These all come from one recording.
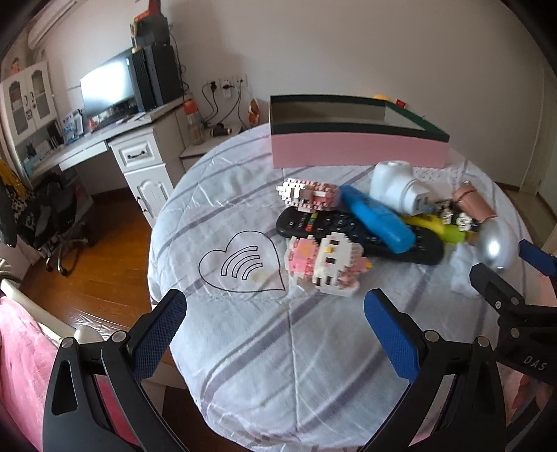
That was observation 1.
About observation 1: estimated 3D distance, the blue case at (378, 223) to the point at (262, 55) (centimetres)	131
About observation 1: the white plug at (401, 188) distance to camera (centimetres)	15
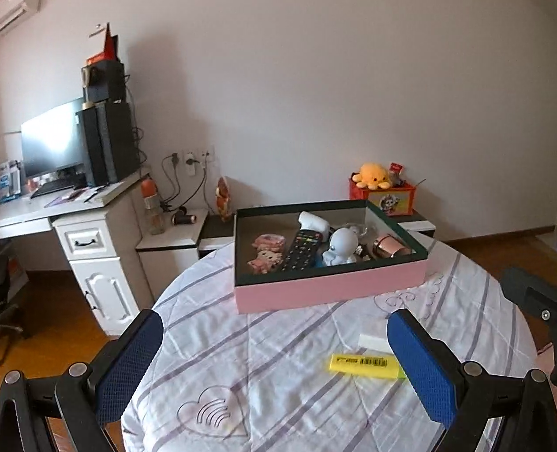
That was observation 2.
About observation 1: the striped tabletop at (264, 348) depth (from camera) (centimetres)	11
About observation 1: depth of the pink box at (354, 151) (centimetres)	25
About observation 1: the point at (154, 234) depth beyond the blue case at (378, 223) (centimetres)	5
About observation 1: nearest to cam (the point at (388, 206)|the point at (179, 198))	point at (388, 206)
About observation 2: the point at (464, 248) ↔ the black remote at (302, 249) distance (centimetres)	196
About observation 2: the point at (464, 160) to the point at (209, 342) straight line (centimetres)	190
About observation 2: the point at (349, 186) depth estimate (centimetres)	146
